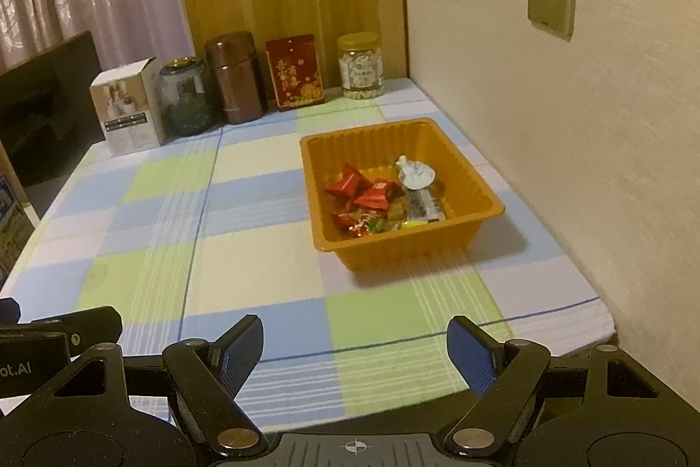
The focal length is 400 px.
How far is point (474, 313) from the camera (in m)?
0.400
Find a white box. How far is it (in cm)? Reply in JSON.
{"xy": [125, 93], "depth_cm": 72.2}
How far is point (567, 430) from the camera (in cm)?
5.5
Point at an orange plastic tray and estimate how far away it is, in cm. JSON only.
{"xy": [372, 149], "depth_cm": 62.6}
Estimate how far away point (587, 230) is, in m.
0.403
